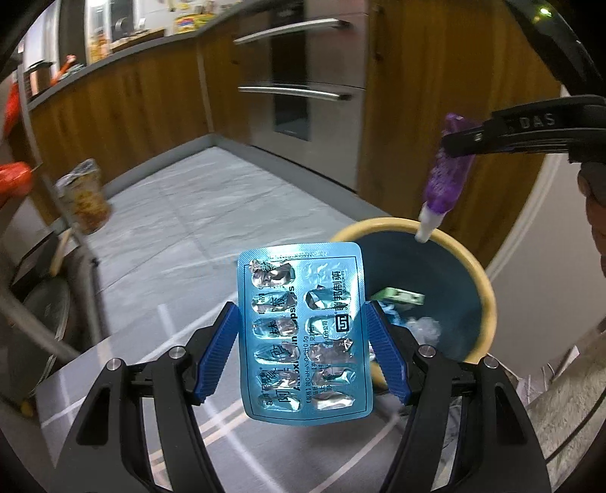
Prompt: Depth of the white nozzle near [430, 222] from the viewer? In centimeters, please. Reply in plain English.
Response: From where the picture was taken, the white nozzle near [430, 222] is about 18.7 cm away.

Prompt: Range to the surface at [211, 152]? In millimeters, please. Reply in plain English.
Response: Seen from the camera, the surface at [211, 152] lies at a depth of 1271 mm.

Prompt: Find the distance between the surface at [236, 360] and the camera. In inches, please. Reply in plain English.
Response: Seen from the camera, the surface at [236, 360] lies at a depth of 9.5 in.

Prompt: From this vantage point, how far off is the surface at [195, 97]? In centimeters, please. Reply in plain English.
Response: Seen from the camera, the surface at [195, 97] lies at a depth of 105.6 cm.

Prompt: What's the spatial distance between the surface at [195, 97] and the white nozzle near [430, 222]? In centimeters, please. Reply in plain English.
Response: Straight-line distance, the surface at [195, 97] to the white nozzle near [430, 222]: 142.9 cm.

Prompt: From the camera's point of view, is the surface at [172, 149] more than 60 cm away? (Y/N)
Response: Y.

